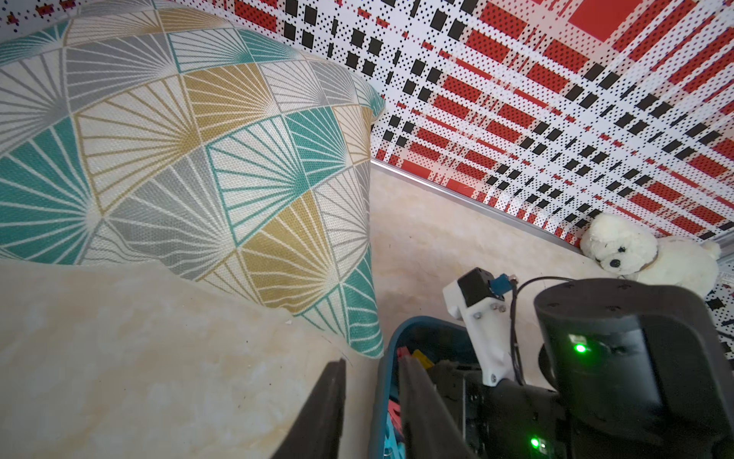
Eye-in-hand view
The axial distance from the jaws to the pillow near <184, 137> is 13.3 centimetres.
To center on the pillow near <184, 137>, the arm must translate left.
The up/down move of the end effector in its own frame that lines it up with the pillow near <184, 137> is 5.7 centimetres up.
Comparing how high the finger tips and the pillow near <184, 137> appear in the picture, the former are lower.
